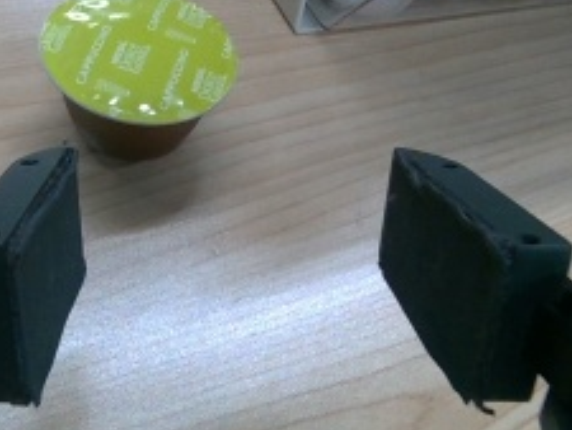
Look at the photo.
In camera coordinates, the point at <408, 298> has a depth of 10.2 centimeters.
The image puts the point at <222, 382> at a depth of 14.0 centimeters.
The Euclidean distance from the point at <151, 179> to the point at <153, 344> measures 5.2 centimeters.
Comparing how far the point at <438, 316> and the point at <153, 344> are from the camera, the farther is the point at <153, 344>.
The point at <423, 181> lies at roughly 9.7 centimeters from the camera.
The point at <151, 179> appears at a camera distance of 16.5 centimeters.
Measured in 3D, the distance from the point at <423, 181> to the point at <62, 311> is 6.5 centimeters.
